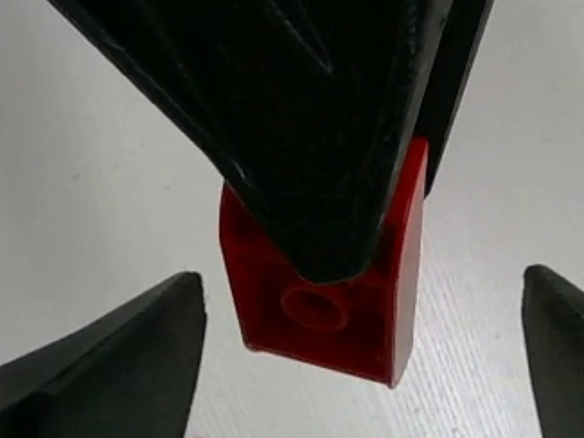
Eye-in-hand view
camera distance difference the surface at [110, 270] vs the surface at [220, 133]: 28.6 cm
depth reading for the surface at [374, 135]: 9.7 cm
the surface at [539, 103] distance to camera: 42.9 cm
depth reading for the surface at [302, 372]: 39.7 cm
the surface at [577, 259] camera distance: 42.3 cm
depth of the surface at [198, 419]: 38.8 cm
